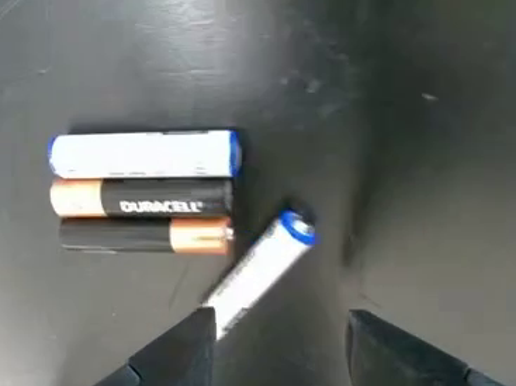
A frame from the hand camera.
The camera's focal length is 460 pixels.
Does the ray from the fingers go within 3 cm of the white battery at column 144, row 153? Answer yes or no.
no

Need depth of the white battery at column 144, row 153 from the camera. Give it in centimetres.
9.8 cm

